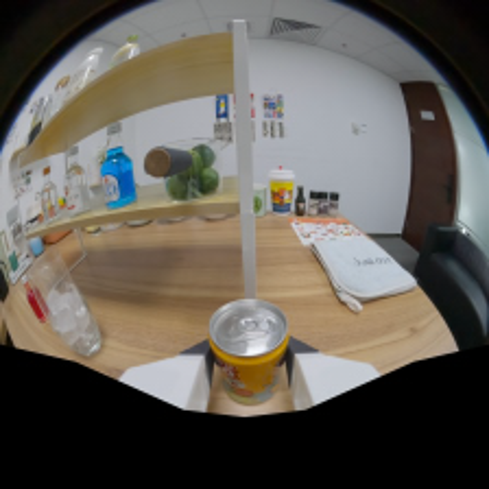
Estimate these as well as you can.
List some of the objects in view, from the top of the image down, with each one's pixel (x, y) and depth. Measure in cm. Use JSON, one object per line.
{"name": "green lime", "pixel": [208, 156], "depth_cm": 15.1}
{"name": "green lime", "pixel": [197, 162], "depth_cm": 14.6}
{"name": "clear bowl", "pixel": [204, 177], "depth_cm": 15.5}
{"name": "green lime", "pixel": [210, 180], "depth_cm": 15.9}
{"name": "green lime", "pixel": [177, 186], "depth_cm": 15.3}
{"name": "blue liquid bottle", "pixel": [118, 188], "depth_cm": 15.9}
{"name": "wooden shelf", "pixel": [151, 201], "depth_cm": 17.6}
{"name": "spice jar", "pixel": [324, 204], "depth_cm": 58.5}
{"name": "spice jar", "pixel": [313, 204], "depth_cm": 58.8}
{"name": "small dark bottle", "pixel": [300, 206], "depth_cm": 59.6}
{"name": "white cloth pouch", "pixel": [359, 269], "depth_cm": 29.2}

